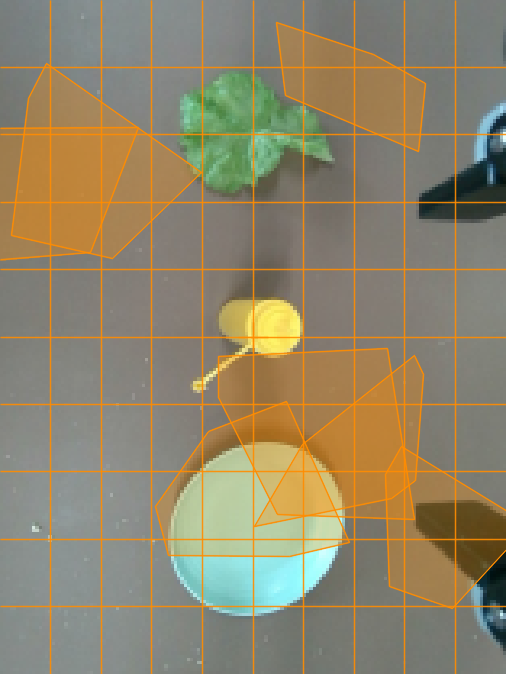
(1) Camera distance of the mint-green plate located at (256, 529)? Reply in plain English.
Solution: I'd estimate 555 millimeters.
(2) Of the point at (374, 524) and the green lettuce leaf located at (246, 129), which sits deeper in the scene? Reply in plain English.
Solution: The point at (374, 524) is farther.
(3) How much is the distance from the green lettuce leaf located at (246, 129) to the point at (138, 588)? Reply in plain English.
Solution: That's roughly 514 millimeters.
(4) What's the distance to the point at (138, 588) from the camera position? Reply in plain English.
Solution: 536 millimeters.
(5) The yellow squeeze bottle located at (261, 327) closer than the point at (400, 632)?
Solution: Yes
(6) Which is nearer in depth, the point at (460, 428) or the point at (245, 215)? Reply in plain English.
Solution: Going with the point at (245, 215).
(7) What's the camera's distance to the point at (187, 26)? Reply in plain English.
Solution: About 489 millimeters from the camera.
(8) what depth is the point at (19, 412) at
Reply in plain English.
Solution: About 490 millimeters.
